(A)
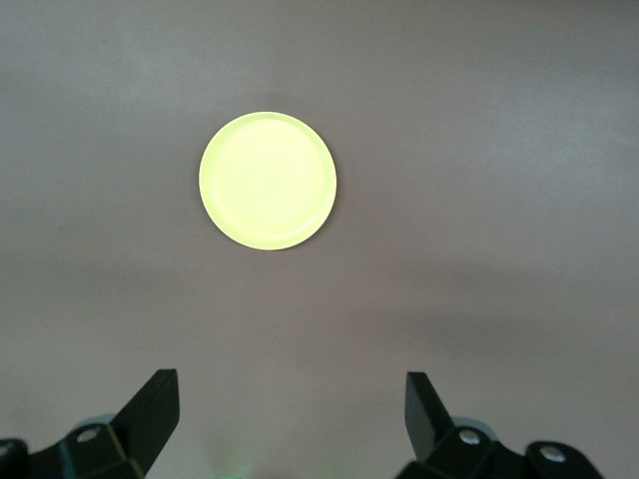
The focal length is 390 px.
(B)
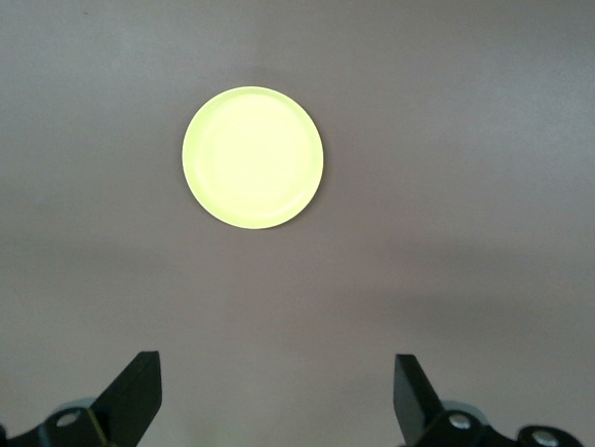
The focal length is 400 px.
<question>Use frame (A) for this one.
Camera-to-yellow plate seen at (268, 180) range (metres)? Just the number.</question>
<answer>0.535</answer>
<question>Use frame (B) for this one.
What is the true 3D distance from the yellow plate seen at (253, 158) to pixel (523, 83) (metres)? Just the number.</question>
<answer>0.368</answer>
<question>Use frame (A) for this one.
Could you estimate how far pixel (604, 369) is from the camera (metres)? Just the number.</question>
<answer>0.579</answer>
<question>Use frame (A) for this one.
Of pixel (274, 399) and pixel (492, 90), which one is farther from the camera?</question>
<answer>pixel (274, 399)</answer>
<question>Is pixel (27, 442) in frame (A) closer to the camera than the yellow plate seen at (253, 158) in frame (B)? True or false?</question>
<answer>false</answer>
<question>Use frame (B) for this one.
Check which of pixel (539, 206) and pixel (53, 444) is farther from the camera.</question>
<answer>pixel (539, 206)</answer>
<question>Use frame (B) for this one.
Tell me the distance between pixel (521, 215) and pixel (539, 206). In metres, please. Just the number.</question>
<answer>0.026</answer>
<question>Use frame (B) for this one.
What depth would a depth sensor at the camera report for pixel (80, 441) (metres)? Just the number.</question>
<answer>0.100</answer>
